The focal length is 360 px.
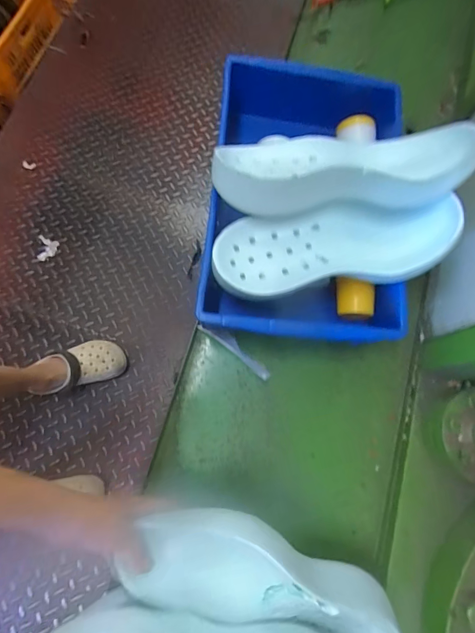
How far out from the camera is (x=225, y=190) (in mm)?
455

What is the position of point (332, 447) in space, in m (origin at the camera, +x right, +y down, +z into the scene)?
(0.139, 0.192, 0.532)

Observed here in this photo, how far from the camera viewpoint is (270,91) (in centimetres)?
63.6

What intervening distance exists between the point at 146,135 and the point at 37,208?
0.418 metres

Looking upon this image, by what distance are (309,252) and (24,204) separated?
0.976 m

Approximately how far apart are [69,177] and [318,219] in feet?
3.042

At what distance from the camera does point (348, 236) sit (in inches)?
19.82

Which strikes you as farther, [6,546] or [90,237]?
[90,237]

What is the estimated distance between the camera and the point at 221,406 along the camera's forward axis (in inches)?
21.30

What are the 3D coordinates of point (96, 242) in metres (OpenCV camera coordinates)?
(-0.407, -0.213, 1.042)

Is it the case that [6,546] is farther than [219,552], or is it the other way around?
[6,546]

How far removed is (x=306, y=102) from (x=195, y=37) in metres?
1.282

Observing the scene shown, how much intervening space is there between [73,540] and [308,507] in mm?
606

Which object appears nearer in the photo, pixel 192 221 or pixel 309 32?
pixel 309 32

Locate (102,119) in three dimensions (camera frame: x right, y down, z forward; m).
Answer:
(-0.449, -0.656, 1.201)

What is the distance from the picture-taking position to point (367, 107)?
692mm

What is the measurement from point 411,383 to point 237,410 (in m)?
0.269

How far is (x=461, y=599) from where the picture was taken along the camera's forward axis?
1.373ft

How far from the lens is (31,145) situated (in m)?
1.149

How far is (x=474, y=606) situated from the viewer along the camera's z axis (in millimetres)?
403

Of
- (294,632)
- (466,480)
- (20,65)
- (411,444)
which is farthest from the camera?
(20,65)

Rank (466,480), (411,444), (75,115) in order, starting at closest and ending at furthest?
(466,480) → (411,444) → (75,115)

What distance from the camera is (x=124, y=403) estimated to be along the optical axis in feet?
3.047
